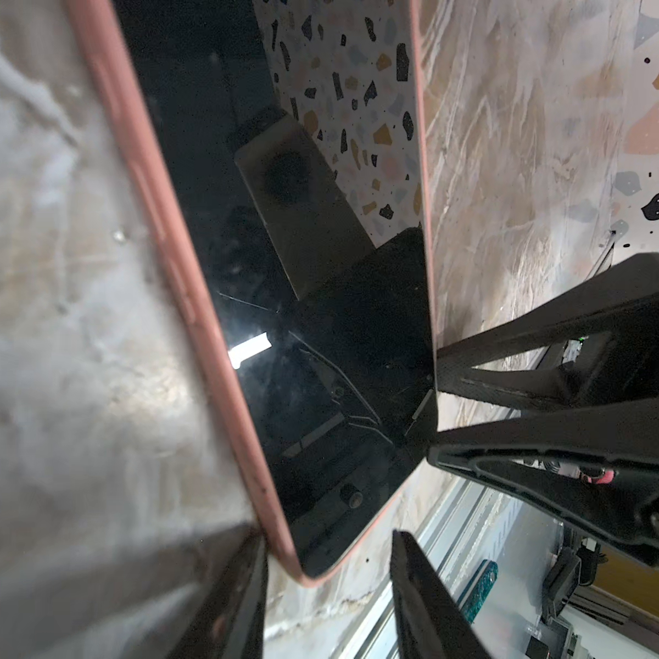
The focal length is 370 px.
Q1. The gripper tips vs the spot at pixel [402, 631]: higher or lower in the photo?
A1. Higher.

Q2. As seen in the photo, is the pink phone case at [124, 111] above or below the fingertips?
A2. Above.

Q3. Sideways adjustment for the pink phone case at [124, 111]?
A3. Left: 2.9 cm.

